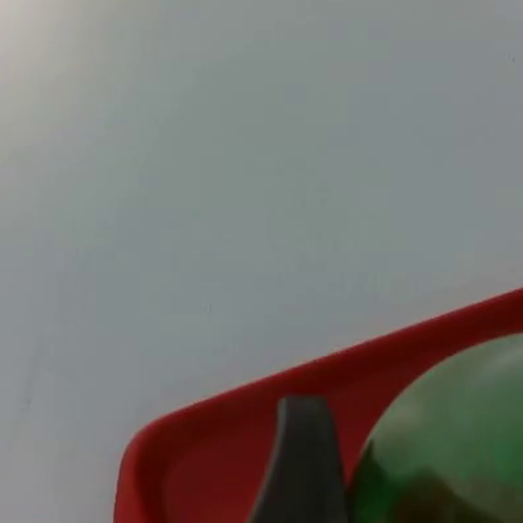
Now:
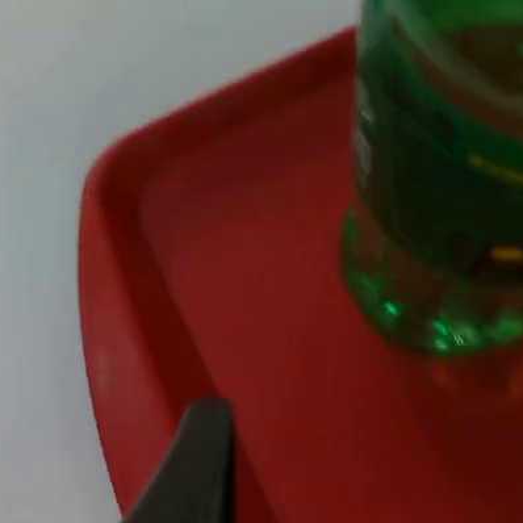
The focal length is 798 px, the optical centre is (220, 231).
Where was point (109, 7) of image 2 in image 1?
[152, 311]
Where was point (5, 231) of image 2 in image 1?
[47, 488]
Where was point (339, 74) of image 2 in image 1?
[329, 388]
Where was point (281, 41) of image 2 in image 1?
[284, 355]
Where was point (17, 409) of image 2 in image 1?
out of view
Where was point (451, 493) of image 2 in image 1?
out of view
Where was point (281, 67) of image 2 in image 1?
[286, 377]
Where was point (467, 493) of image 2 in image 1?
out of view
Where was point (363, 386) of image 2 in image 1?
out of view
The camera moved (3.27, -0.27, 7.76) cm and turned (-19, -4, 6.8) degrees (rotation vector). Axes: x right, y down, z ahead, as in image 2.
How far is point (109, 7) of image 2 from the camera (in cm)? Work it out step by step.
Match in image 1: (152, 311)
Lens distortion: small
Without the rotation = (152, 311) rotated by (19, 4, -6.8) degrees = (202, 48)
Parallax in x = 202 - 109 = 93 px
Pixels from centre = 202 - 220 = -18 px
Depth = (focal length · move right - pixels from centre · move ahead) / parallax = (798 · 3.27 - (-18) · 7.76) / 93 = (2609.46 - (-139.68)) / 93 = 2749.14 / 93 = 29.6 cm
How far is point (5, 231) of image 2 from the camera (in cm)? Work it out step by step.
Match in image 1: (47, 488)
Lens distortion: small
Without the rotation = (47, 488) rotated by (19, 4, -6.8) degrees = (127, 228)
Parallax in x = 127 - 5 = 122 px
Pixels from centre = 127 - 220 = -93 px
Depth = (focal length · move right - pixels from centre · move ahead) / parallax = (798 · 3.27 - (-93) · 7.76) / 122 = (2609.46 - (-721.68)) / 122 = 3331.14 / 122 = 27.3 cm
